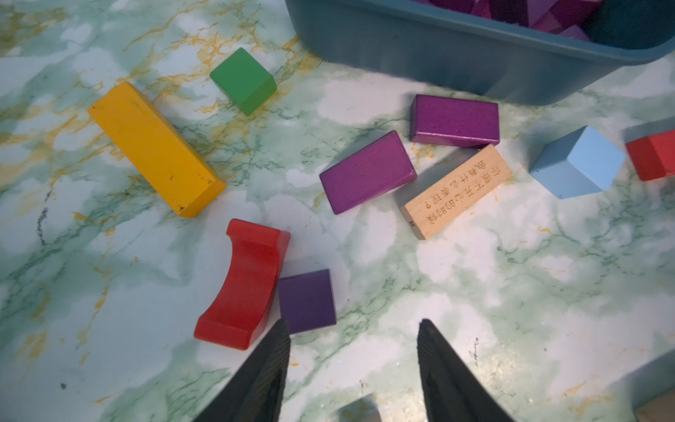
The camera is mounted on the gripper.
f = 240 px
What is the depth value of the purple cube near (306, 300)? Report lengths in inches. 5.3 in from the camera.
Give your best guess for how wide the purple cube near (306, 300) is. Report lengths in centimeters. I'd put it at 3.0 cm.
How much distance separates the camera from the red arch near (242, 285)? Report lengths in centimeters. 13.3 cm, roughly.
